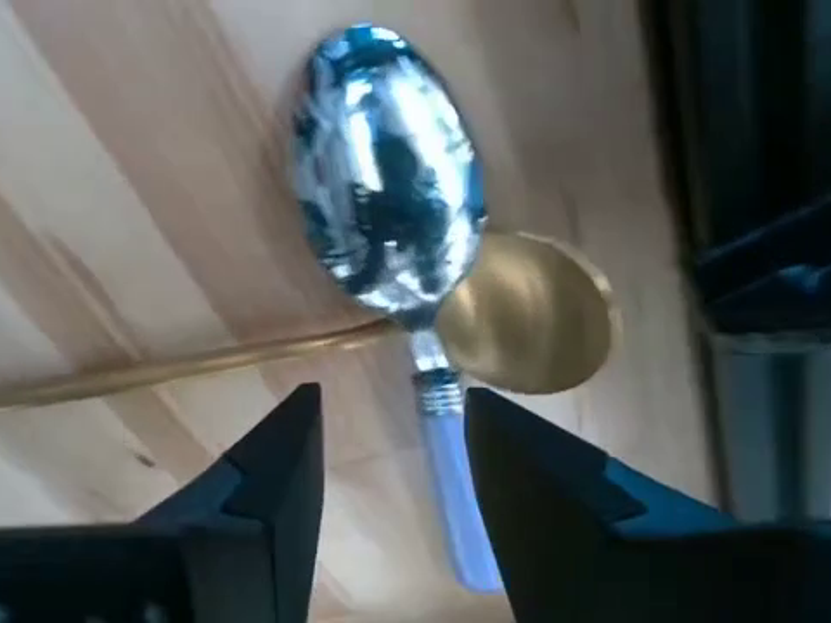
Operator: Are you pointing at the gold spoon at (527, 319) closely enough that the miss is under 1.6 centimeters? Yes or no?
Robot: no
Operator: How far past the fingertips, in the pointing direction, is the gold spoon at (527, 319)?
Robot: 15 millimeters
